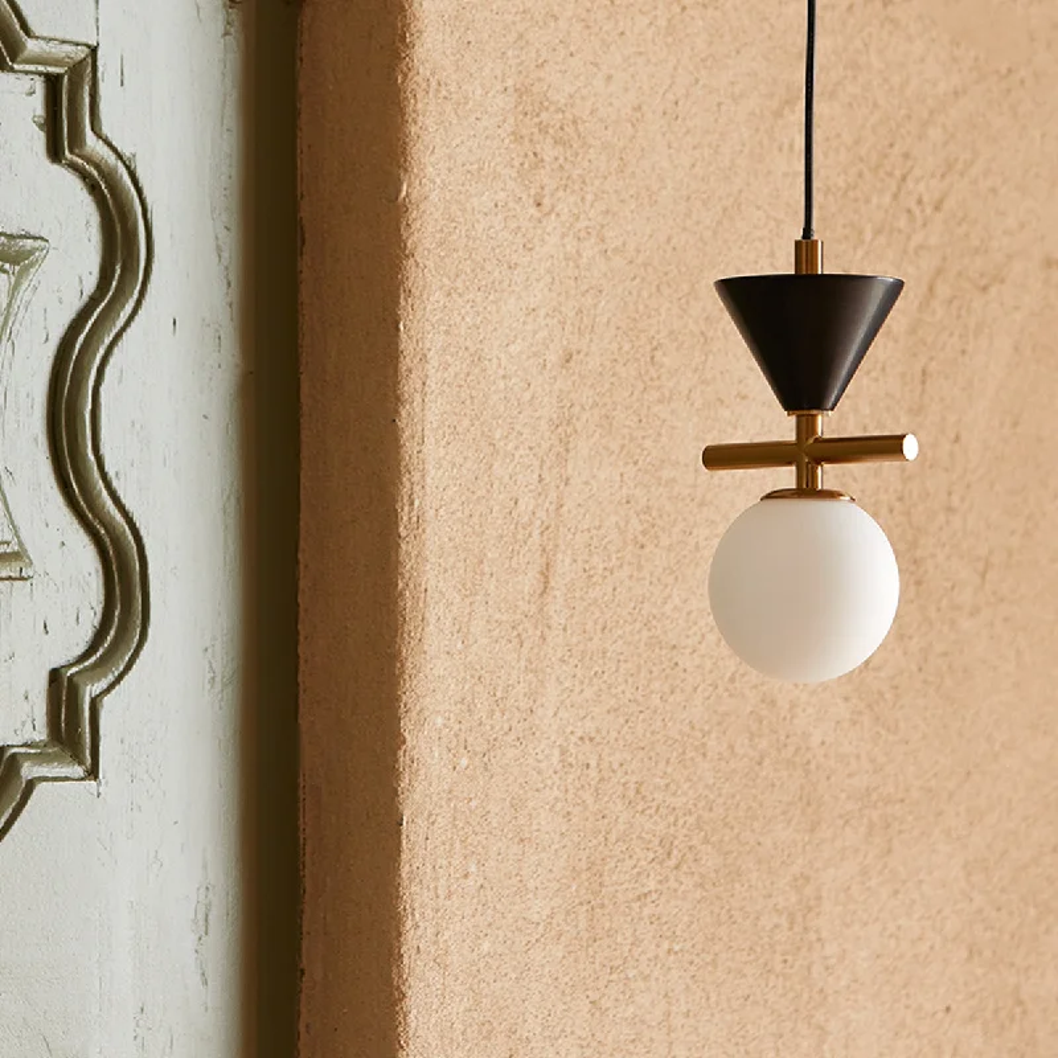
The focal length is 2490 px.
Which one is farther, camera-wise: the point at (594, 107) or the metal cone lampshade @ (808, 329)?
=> the point at (594, 107)
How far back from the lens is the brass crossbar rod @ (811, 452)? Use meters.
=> 1.63 m
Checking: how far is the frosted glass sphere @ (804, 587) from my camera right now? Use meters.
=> 1.55 m
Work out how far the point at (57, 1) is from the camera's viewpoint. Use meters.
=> 1.82 m
